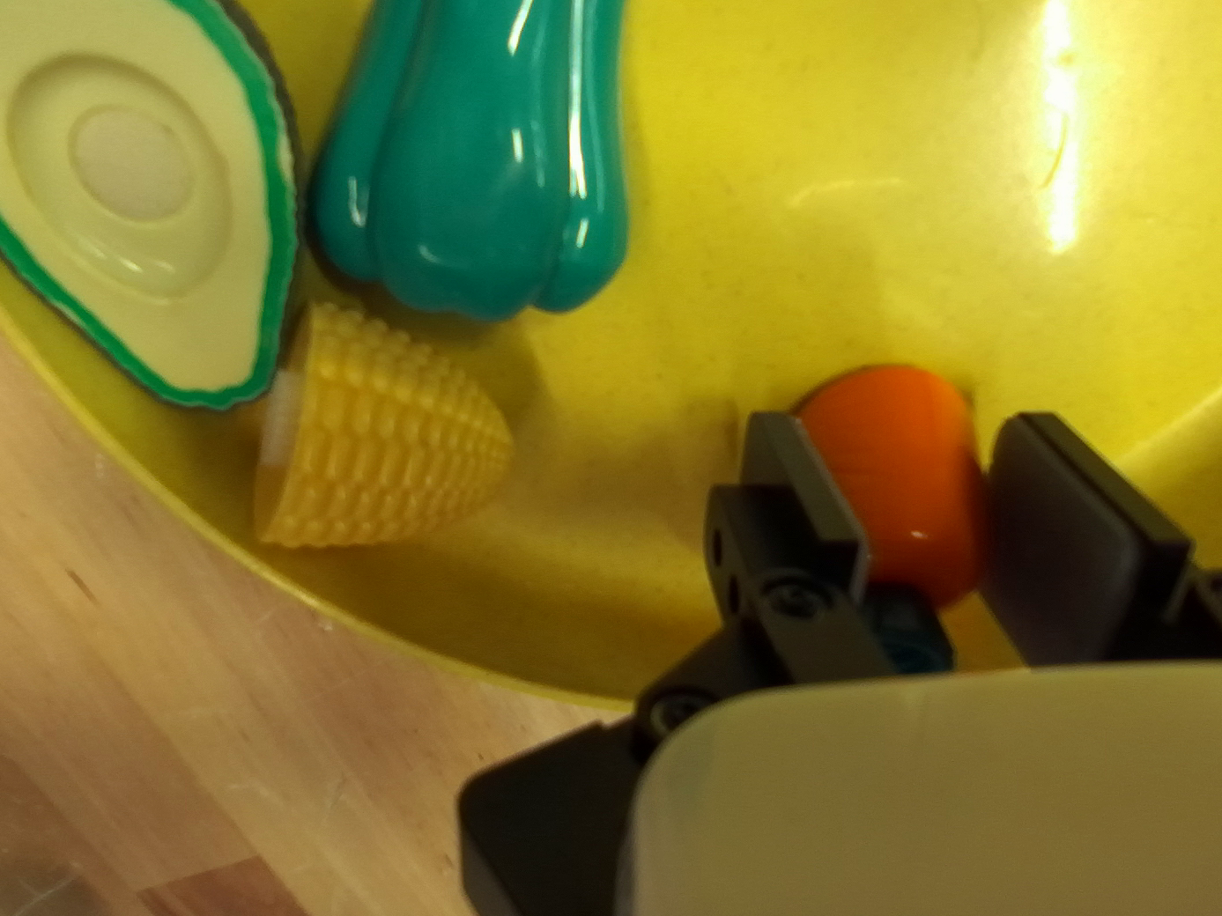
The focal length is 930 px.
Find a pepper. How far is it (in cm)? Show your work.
Pixel: (480, 166)
Endpoints: (321, 160), (621, 160)
Apparent size = 621 − 321 = 300 px
Actual size ≈ 4.2 cm
Depth = focal length × actual size ÷ apparent size = 930 × 4.2 ÷ 300 = 13.0 cm
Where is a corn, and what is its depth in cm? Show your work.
Pixel: (383, 442)
Endpoints: (262, 420), (513, 444)
Apparent size = √((513 − 262)² + (444 − 420)²) = 252 px
Actual size ≈ 4.0 cm
Depth = focal length × actual size ÷ apparent size = 930 × 4.0 ÷ 252 = 14.8 cm
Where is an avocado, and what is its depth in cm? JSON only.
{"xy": [11, 195], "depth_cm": 12.6}
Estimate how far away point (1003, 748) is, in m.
0.072
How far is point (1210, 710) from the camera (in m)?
0.075
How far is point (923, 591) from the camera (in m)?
0.140
